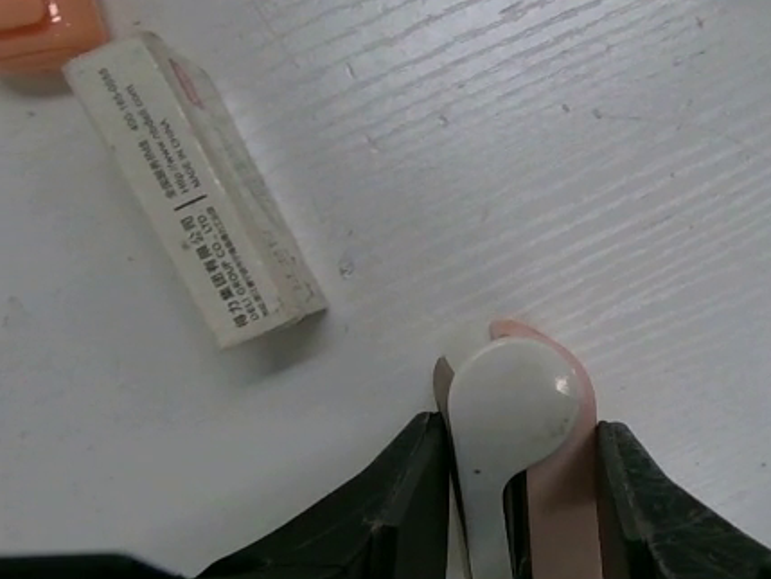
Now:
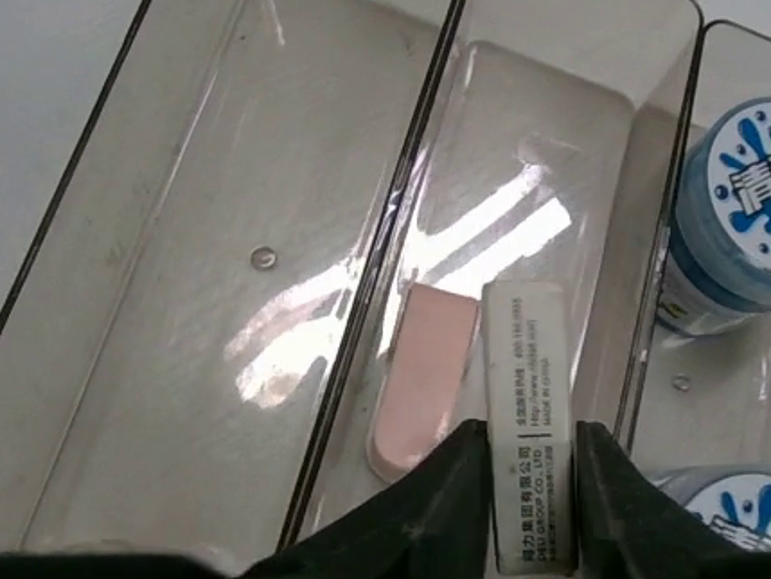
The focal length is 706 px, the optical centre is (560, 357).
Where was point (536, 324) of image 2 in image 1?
moved
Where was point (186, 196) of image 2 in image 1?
out of view
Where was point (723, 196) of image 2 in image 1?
out of view
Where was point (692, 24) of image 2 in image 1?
out of view
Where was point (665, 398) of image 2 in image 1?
out of view
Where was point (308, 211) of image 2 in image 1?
out of view
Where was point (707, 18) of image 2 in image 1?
out of view
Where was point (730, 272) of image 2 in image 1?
out of view
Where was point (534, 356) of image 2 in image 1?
moved
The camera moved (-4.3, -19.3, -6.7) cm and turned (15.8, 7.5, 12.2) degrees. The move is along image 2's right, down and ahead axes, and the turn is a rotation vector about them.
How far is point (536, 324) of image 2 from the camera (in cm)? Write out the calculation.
In image 1: it moved, so can't triangulate
Estimated depth ≈ 14.0 cm
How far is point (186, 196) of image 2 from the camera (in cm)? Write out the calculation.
In image 1: out of view, so can't triangulate
Estimated depth ≈ 24.0 cm
